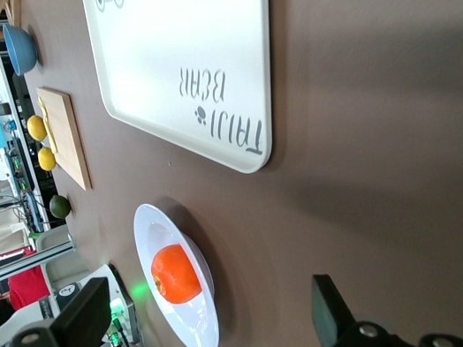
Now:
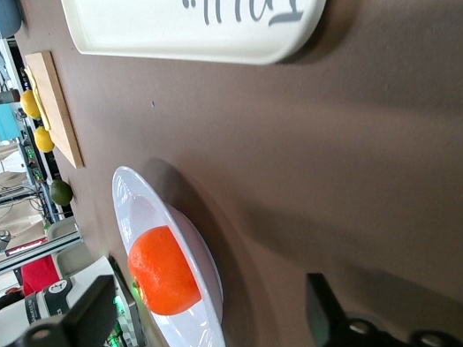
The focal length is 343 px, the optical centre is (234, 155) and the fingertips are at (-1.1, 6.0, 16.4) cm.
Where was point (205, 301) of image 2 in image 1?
[205, 294]
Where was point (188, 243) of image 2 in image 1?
[195, 256]
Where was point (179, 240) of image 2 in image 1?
[189, 254]
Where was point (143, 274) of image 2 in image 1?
[164, 276]
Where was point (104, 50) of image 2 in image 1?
[132, 122]
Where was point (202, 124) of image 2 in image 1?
[206, 186]
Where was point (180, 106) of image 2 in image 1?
[191, 171]
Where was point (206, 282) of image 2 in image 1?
[207, 282]
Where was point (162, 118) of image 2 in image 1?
[176, 174]
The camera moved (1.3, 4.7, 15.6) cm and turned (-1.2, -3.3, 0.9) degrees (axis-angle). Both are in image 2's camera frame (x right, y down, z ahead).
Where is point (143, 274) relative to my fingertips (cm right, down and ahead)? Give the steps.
Match in image 1: (164, 276)
Lens distortion: small
Without the rotation = (164, 276) rotated by (1.2, 3.3, -0.9) degrees = (187, 268)
Shift in x = 187 - 143 = 44 px
Pixels from centre = 187 - 234 = -47 px
Depth = (focal length * move right - pixels from centre * move ahead) / shift = (343 * 1.3 - (-47) * 15.6) / 44 = (445.9 - (-733.2)) / 44 = 1179.1 / 44 = 26.8 cm
Right of the camera = (x - centre x) * depth / focal length = (143 - 234) * 26.8 / 343 = -7.1 cm
Down from the camera = (y - centre y) * depth / focal length = (274 - 155) * 26.8 / 343 = 9.3 cm
From the fingertips = (right, down, depth) - fingertips = (-7.1, 9.3, 26.8) - (-1.1, 6.0, 16.4) = (-6.0, 3.3, 10.4) cm
Between the fingers? no
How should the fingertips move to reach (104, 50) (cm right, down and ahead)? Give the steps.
Match in image 1: (132, 122)
Lens distortion: small
Without the rotation = (132, 122) rotated by (1.2, 3.3, -0.9) degrees = (152, 117)
Shift in y = 117 - 50 = 67 px
Pixels from centre = 117 - 155 = -38 px
Depth = (focal length * move down - pixels from centre * move ahead) / shift = (343 * 4.7 - (-38) * 15.6) / 67 = (1612.1 - (-592.8)) / 67 = 2204.9 / 67 = 32.9 cm
Right of the camera = (x - centre x) * depth / focal length = (104 - 234) * 32.9 / 343 = -12.5 cm
Down from the camera = (y - centre y) * depth / focal length = (50 - 155) * 32.9 / 343 = -10.1 cm
From the fingertips = (right, down, depth) - fingertips = (-12.5, -10.1, 32.9) - (-1.1, 6.0, 16.4) = (-11.4, -16.1, 16.5) cm
Between the fingers? no
